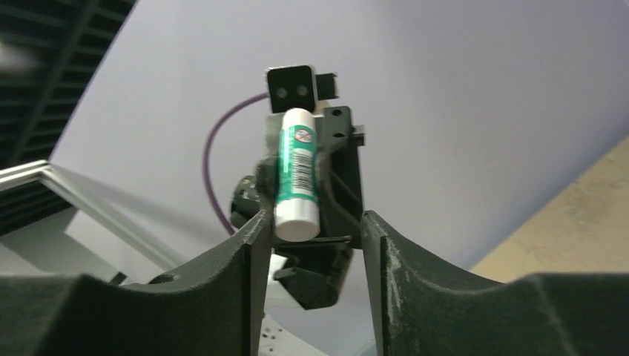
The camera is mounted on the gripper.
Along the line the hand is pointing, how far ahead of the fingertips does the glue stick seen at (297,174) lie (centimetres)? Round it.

2 cm

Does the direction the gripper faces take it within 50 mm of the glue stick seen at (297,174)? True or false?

true

